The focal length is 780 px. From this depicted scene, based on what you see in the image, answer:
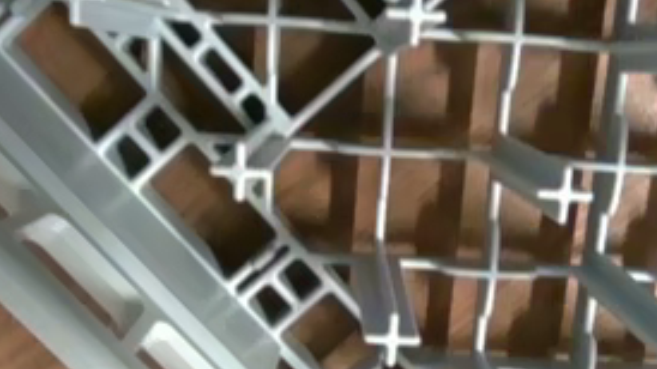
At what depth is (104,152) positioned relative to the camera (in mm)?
255

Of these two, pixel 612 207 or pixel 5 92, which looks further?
pixel 612 207

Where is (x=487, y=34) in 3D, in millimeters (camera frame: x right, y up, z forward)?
(51, 48, 250)

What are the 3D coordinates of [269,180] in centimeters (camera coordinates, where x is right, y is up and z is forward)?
(-1.9, 0.1, 26.1)

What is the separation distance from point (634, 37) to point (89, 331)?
177 mm

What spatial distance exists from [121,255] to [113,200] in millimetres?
29

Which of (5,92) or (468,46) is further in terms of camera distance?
(468,46)

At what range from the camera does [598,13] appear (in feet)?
0.850

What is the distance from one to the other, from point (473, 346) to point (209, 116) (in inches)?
4.74

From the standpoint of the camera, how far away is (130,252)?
0.738ft

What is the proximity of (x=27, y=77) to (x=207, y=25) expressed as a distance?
0.194ft

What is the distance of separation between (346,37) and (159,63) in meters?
0.061

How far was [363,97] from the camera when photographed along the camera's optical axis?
0.263 m

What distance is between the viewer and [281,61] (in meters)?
0.261

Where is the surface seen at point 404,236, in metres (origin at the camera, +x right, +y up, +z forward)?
(0.027, -0.018, 0.274)

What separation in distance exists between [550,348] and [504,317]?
21mm

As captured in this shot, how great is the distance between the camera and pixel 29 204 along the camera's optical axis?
212mm

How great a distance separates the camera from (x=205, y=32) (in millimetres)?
249

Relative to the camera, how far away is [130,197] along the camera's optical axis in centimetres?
25.4

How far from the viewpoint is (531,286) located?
275mm

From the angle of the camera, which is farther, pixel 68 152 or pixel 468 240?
pixel 468 240
